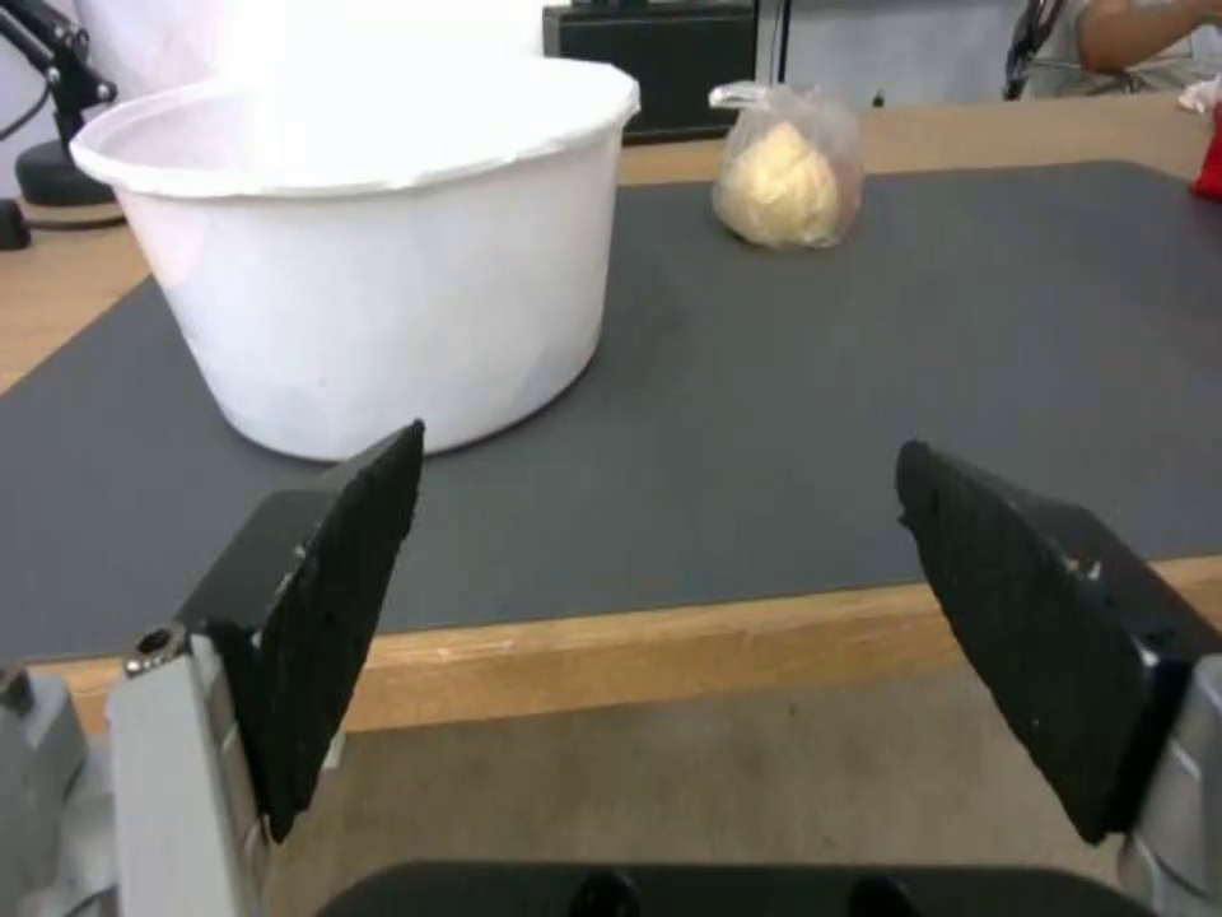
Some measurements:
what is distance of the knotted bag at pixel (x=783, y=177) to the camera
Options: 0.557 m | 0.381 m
0.381 m
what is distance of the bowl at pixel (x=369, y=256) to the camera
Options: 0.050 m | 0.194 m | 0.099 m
0.194 m
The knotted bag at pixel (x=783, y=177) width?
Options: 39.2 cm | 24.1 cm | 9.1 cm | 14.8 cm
9.1 cm
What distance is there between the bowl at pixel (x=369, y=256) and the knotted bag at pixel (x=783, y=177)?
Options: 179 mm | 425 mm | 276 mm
276 mm
